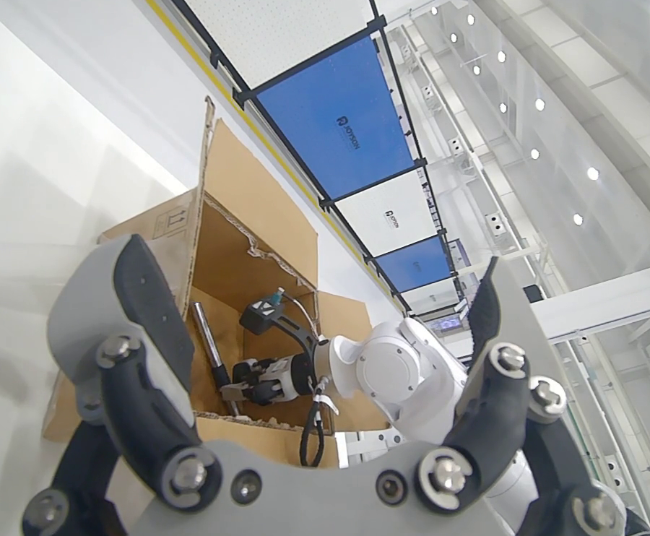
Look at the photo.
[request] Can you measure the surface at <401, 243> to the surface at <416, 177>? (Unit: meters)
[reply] Measured in 3D, the distance from the surface at <401, 243> to the surface at <416, 177> is 1.16 meters.
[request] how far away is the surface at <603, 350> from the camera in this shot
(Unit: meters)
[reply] The distance between the lens and the surface at <603, 350> is 6.69 meters.
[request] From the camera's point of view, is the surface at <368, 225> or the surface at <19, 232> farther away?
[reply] For the surface at <19, 232> versus the surface at <368, 225>, the deeper object is the surface at <368, 225>.
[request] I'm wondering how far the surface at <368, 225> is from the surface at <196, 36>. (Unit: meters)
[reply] Taking depth into account, the surface at <196, 36> and the surface at <368, 225> are 2.60 meters apart.
